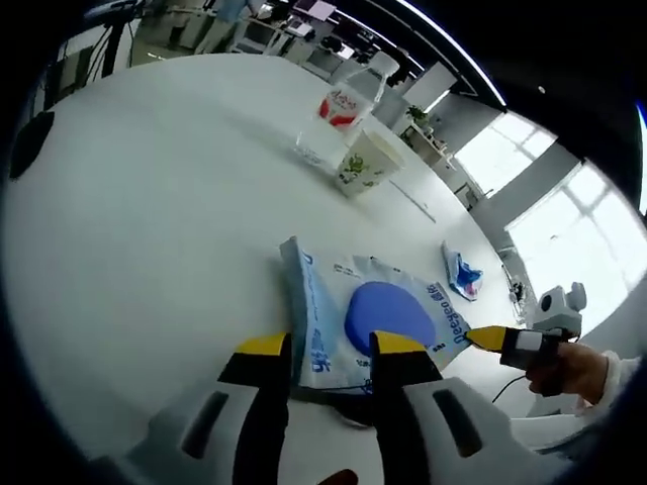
Which one is less deep in the scene, the paper cup at (x=366, y=162) or the light-blue wet-wipe packet at (x=389, y=302)? Tell me briefly.
The light-blue wet-wipe packet is nearer.
Find the real distance, not the image one, between the white table at (x=153, y=222) and the light-blue wet-wipe packet at (x=389, y=302). (in cm) Tell me briefly.
It comes to 20.7 centimetres.
How far is the spot at pixel (x=434, y=382) away from the paper cup at (x=366, y=162) (cm)? Tell me briefly.
It comes to 23.3 centimetres.
closer one? the spot at pixel (x=151, y=290) / the spot at pixel (x=465, y=211)
Tell me briefly.
The closer one is the spot at pixel (x=151, y=290).
